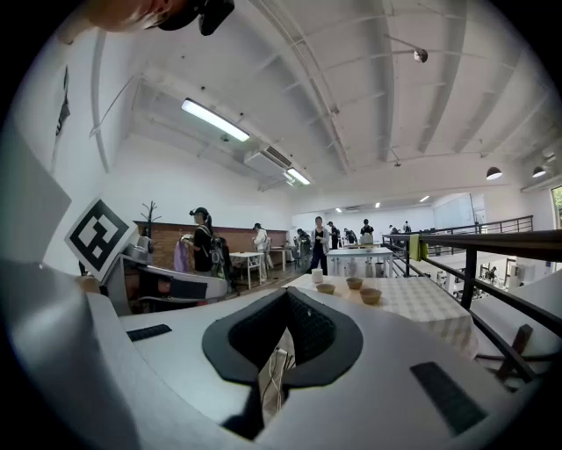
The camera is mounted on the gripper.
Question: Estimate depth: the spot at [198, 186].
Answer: About 2691 mm

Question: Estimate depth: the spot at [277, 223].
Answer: About 4969 mm

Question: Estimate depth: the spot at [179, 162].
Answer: About 2307 mm

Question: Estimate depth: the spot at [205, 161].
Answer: About 2829 mm

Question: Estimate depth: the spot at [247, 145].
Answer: About 2715 mm

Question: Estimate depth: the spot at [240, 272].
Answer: About 2487 mm

